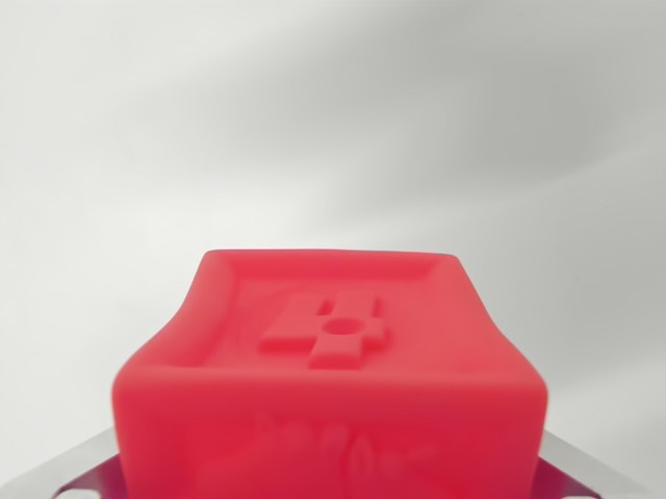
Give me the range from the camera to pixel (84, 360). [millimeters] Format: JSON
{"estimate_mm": 275}
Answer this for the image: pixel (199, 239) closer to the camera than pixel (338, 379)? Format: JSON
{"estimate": false}
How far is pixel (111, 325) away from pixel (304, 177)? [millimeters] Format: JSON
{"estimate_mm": 125}
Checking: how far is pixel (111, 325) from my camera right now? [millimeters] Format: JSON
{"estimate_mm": 270}
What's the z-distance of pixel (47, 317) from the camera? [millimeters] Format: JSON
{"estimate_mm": 269}
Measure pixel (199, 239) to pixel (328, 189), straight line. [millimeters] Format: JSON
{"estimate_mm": 68}
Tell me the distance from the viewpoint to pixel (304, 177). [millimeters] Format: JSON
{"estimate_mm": 248}
